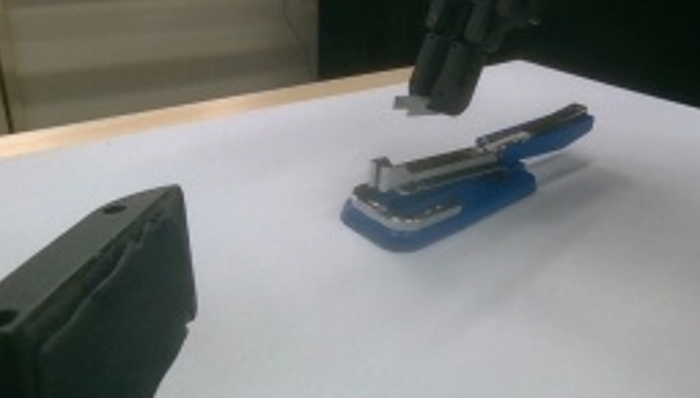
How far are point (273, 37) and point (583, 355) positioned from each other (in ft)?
5.656

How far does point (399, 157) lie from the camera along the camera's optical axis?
17.09 inches

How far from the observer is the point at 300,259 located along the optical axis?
312 mm

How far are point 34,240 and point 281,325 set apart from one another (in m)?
0.143

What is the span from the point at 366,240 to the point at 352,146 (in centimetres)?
13.2

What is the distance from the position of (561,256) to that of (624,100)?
35.8 centimetres

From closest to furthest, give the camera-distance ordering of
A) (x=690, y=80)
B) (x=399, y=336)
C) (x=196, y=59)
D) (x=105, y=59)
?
1. (x=399, y=336)
2. (x=690, y=80)
3. (x=105, y=59)
4. (x=196, y=59)

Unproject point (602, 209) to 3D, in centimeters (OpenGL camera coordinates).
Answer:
(16.7, -0.7, -37.9)

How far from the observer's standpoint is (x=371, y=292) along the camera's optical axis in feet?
0.947

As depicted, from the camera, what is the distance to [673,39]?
778 mm

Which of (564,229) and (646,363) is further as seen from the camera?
(564,229)

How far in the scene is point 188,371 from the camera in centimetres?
23.9

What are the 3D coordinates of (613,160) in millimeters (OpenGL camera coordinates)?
(209, 30, -454)

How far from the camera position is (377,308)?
27.8 centimetres

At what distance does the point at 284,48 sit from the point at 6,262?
1.667 metres

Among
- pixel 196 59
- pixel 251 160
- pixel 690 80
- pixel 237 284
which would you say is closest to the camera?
pixel 237 284

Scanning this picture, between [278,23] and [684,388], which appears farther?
[278,23]

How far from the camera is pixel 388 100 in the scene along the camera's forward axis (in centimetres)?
54.8

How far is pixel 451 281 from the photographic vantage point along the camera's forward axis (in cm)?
30.1

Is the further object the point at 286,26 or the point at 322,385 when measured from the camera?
the point at 286,26

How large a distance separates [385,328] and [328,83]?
39.0 centimetres

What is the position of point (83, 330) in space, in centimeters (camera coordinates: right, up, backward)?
(-2.9, -1.4, -6.8)

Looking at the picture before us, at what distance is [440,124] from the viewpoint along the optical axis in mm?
498
